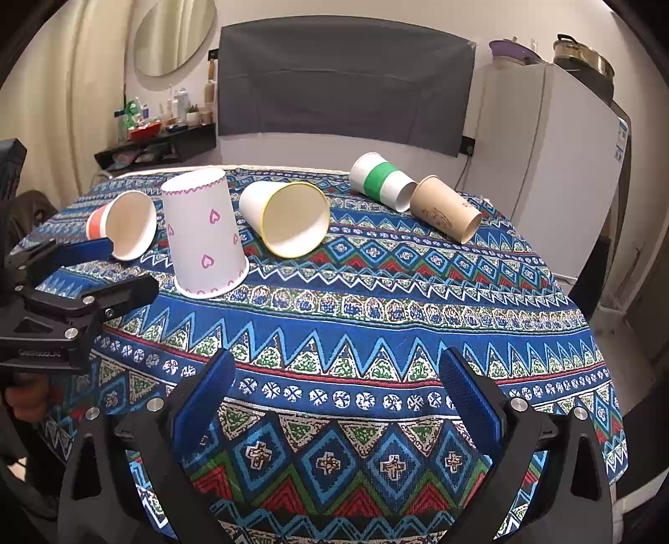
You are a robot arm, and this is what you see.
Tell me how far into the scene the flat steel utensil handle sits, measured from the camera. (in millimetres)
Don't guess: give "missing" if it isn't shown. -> missing
is there a cluttered shelf here
Yes or no? -> yes
Find a green-banded cup and give the pixel. Don't guess: give "missing" if it isn't shown. -> (379, 180)
Give a pixel on the brown cup, and its distance along the optical axis in millimetres. Don't guess: give "missing" if it isn't shown. -> (445, 214), 299 mm
Give the pixel coordinates of the yellow-rimmed cup. Don't guess: give "missing" if it isn't shown. -> (289, 218)
